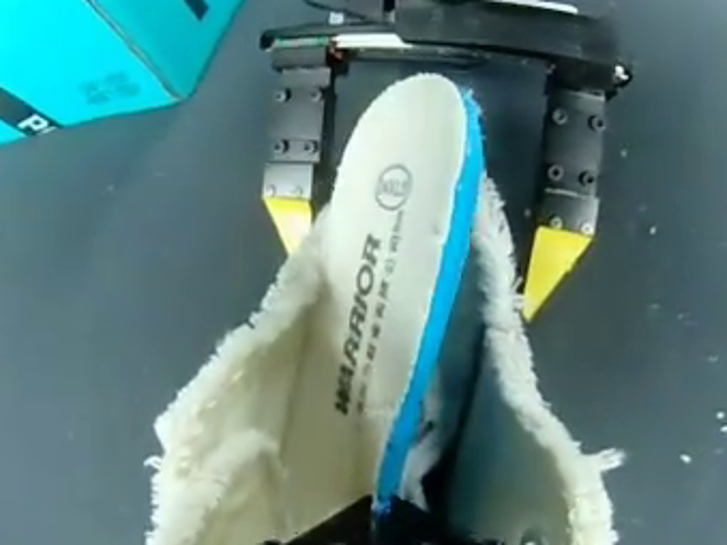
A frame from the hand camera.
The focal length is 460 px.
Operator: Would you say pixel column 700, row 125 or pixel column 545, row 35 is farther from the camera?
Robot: pixel column 700, row 125
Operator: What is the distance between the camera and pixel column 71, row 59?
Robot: 20.5 centimeters
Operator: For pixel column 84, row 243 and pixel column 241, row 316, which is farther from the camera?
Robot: pixel column 84, row 243
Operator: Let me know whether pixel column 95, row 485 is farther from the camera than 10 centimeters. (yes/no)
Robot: yes
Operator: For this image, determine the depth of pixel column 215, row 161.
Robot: 23.3 centimeters
